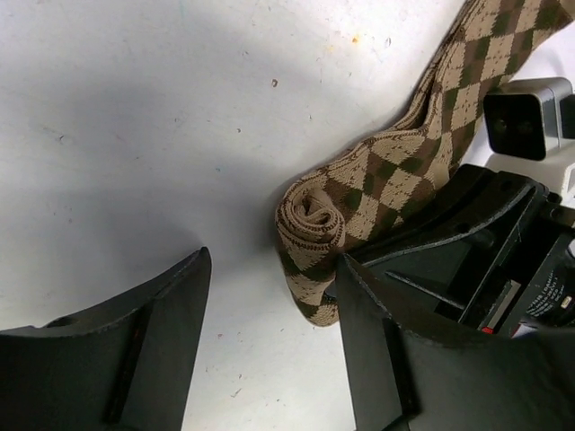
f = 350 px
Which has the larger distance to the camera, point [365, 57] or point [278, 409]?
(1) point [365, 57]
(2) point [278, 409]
2
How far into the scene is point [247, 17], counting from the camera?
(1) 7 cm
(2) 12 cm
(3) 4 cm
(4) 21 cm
2
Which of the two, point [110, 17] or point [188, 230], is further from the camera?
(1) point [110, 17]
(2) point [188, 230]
2
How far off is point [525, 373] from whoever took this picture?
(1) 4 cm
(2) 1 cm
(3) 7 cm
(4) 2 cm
1
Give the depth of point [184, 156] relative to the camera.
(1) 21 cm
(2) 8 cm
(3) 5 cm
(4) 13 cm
4
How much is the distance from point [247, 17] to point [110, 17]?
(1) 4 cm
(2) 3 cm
1
